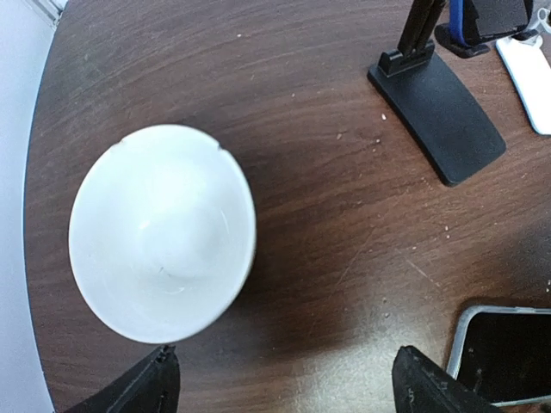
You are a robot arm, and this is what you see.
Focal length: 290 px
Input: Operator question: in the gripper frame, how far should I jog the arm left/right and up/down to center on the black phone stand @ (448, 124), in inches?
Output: 4.8 in to the right; 2.8 in up.
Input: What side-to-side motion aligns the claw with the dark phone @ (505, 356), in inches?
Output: 6.3 in to the right.
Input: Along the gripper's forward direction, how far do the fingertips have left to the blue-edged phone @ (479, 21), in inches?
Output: 2.2 in.
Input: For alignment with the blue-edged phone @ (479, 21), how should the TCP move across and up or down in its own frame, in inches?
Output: 3.4 in to the right; 5.1 in up.
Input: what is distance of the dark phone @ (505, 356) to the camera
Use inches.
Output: 5.9 in.
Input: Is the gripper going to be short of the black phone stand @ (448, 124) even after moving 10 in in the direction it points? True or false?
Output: False.
